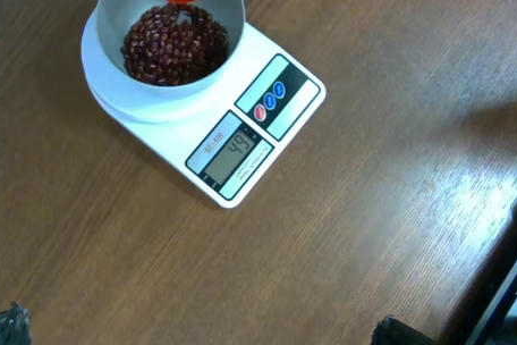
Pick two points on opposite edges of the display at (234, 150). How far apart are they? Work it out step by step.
Physical size ≈ 5.2 cm
Edges: (212, 178), (247, 135)
Apparent size = √((247 − 212)² + (178 − 135)²) = 55 px
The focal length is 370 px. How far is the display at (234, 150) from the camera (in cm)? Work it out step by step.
Depth = focal length × physical size ÷ apparent size = 370 × 5.2 ÷ 55 = 35.0 cm
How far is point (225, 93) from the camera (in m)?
0.345
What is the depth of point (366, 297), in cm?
33.7
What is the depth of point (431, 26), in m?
0.373
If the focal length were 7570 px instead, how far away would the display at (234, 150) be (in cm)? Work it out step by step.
Depth = focal length × physical size ÷ apparent size = 7570 × 5.2 ÷ 55 = 715.7 cm
